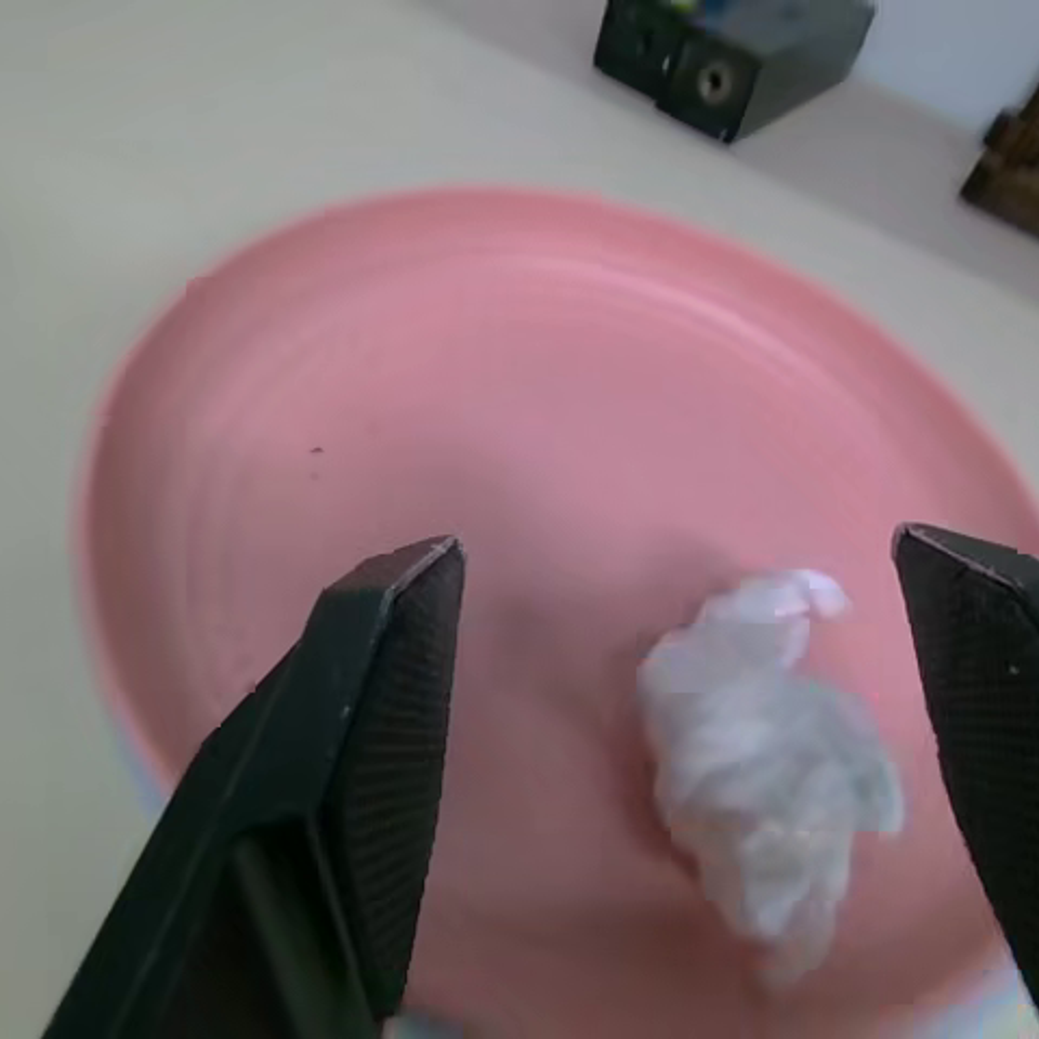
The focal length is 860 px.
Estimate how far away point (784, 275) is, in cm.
24.0
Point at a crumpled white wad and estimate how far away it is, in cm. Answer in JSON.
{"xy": [769, 771], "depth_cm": 15.1}
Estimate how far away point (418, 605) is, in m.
0.081
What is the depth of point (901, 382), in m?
0.229
